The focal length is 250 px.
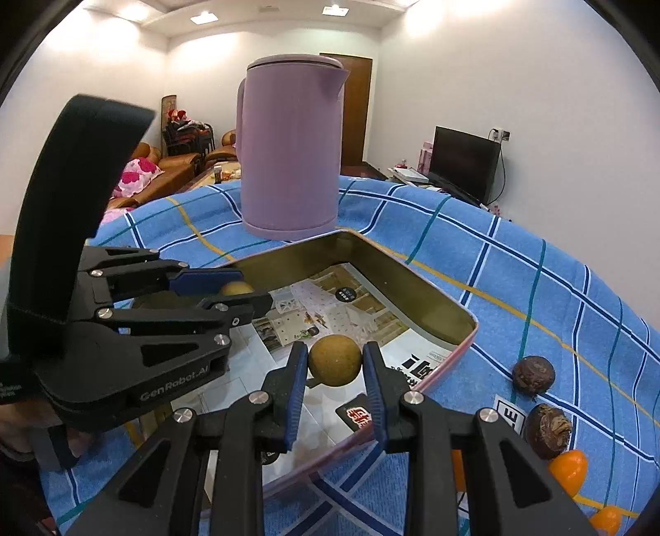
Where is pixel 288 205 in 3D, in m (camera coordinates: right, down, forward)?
(-0.053, -0.093, 0.285)

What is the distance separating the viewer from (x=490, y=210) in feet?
4.32

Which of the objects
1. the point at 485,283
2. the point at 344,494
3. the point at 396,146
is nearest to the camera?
the point at 344,494

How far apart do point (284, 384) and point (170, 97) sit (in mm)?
4782

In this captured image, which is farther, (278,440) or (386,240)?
(386,240)

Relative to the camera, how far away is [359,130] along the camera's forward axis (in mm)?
3660

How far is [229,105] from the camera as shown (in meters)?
3.04

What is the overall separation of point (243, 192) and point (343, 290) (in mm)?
196

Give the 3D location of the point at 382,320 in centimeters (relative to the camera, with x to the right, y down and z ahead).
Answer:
(4.0, 3.0, 20.4)

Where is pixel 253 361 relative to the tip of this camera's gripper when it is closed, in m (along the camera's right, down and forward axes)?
(-0.057, 0.017, 0.036)

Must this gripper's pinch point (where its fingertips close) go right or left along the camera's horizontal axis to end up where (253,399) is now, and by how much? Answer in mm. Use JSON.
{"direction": "left", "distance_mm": 28}

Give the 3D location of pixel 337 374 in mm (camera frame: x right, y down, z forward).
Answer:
(2, 42, 113)

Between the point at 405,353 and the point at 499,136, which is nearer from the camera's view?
the point at 405,353

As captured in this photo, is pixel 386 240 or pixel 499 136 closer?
pixel 386 240

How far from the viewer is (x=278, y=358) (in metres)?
0.17

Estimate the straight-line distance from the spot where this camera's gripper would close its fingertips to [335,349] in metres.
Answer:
0.01

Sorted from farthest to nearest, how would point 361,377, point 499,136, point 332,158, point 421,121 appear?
point 421,121
point 499,136
point 332,158
point 361,377

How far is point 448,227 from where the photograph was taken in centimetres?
29.0

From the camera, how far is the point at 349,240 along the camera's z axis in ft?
0.77

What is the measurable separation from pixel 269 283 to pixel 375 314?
0.313 feet

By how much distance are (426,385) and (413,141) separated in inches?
114.84

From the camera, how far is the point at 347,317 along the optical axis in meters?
0.21

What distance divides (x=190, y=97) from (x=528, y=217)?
465.8 cm

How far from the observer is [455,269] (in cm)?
26.3

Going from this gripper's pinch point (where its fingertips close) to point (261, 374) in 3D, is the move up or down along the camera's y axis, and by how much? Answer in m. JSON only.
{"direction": "down", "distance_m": 0.024}

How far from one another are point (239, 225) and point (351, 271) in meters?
0.19

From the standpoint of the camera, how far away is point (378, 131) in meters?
3.29
